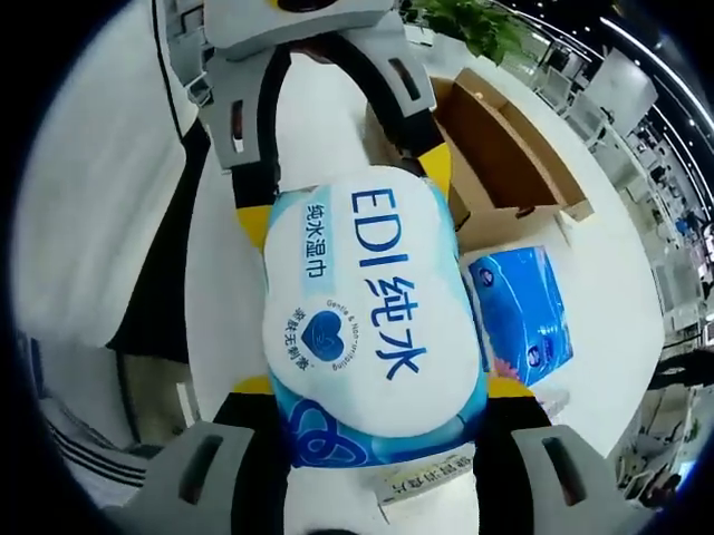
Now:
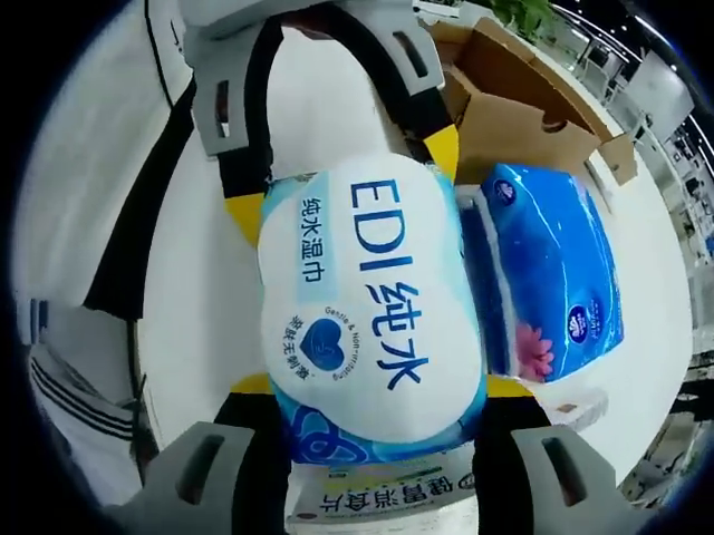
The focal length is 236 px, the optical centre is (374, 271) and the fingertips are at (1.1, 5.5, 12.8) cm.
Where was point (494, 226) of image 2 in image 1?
[478, 297]
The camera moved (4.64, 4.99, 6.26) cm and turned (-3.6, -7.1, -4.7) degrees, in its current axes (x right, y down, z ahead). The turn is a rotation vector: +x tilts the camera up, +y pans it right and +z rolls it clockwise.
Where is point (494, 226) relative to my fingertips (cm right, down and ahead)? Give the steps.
In image 1: (478, 297)
Lens distortion: too large to triangulate
Estimated depth ≈ 13.4 cm
Right of the camera ≈ 7.6 cm
Down from the camera ≈ -2.8 cm
Offset = (right, down, depth) − fingertips = (7.6, -2.8, 13.4) − (1.1, 5.5, 12.8) = (6.5, -8.3, 0.6) cm
Would closing now pinch that exact spot? no
